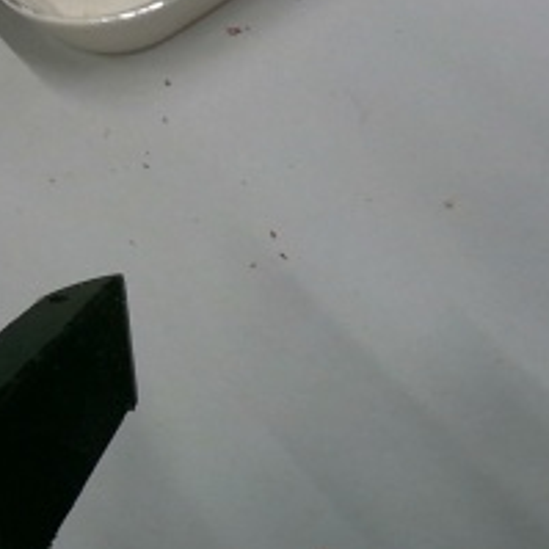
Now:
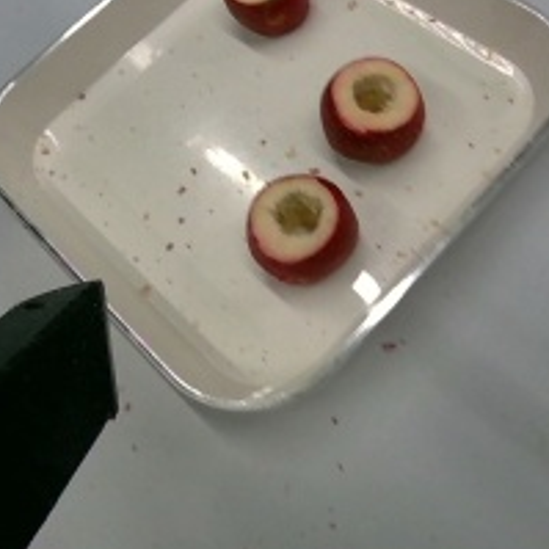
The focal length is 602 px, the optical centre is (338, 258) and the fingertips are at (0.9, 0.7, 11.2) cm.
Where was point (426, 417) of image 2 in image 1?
[258, 88]
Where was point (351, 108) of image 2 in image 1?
out of view
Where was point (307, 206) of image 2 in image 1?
out of view
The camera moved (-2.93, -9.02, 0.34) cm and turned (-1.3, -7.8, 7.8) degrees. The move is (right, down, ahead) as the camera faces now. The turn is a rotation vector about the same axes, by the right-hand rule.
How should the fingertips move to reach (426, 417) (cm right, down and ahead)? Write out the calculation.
Same point in image 1: (258, 88)
Lens distortion: small
Corrected for the turn = (258, 88) rotated by (1.3, 7.8, -7.8) degrees = (317, 82)
Parallax in y = 82 - 417 = -335 px
Pixels from centre = 82 - 258 = -176 px
Depth = (focal length * move down - pixels from centre * move ahead) / parallax = (602 * (-9.02) - (-176) * 0.34) / (-335) = (-5430.04 - (-59.84)) / (-335) = -5370.2 / (-335) = 16.0 cm
Right of the camera = (x - centre x) * depth / focal length = (426 - 338) * 16.0 / 602 = 2.3 cm
Down from the camera = (y - centre y) * depth / focal length = (417 - 258) * 16.0 / 602 = 4.2 cm
Offset = (right, down, depth) - fingertips = (2.3, 4.2, 16.0) - (0.9, 0.7, 11.2) = (1.4, 3.5, 4.8) cm
Between the fingers? no
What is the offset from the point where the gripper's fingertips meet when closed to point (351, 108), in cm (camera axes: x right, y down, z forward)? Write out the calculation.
Same point in image 1: out of view, so can't triangulate
Depth by eye: about 17.2 cm
Right of the camera = (x - centre x) * depth / focal length = (351 - 338) * 17.2 / 602 = 0.4 cm
Down from the camera = (y - centre y) * depth / focal length = (108 - 258) * 17.2 / 602 = -4.3 cm
Offset = (right, down, depth) - fingertips = (0.4, -4.3, 17.2) - (0.9, 0.7, 11.2) = (-0.5, -5.0, 6.0) cm
Between the fingers? no
